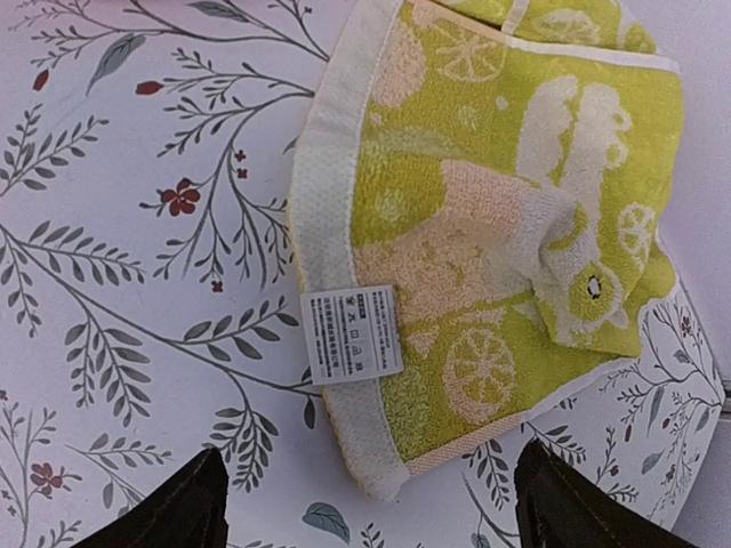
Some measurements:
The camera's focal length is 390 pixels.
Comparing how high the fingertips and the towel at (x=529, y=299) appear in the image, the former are lower.
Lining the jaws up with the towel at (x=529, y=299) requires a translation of 0.068 meters right and 0.009 meters up.
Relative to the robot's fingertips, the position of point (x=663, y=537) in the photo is lower.
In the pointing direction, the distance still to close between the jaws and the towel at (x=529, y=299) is 0.074 meters.
